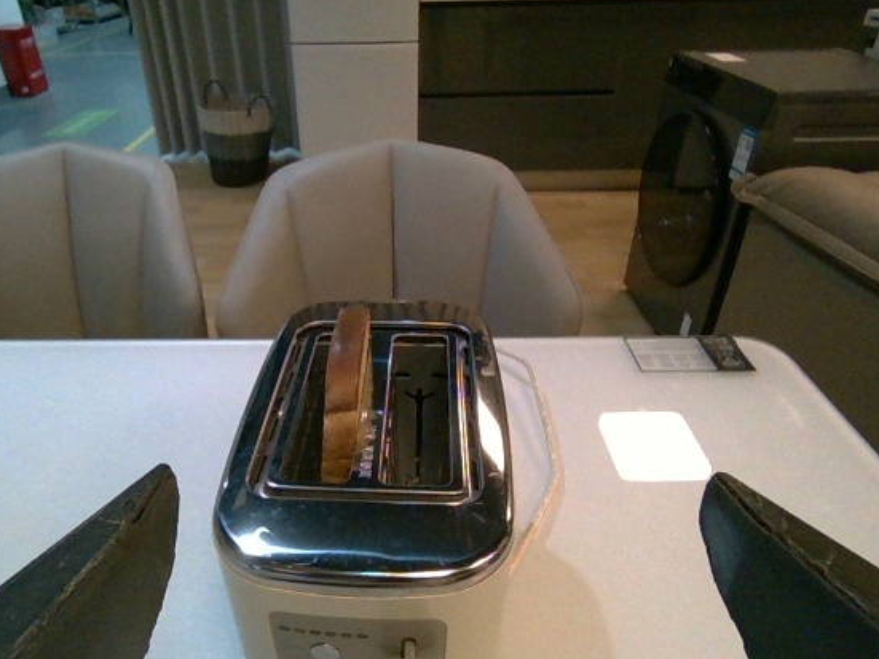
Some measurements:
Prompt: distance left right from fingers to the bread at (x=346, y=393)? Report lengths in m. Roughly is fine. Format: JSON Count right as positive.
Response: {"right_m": -0.03}

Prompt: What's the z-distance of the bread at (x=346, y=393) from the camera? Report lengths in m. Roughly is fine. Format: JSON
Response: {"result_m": 0.35}

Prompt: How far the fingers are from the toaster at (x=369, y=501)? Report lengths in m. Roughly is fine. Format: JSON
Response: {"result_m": 0.22}

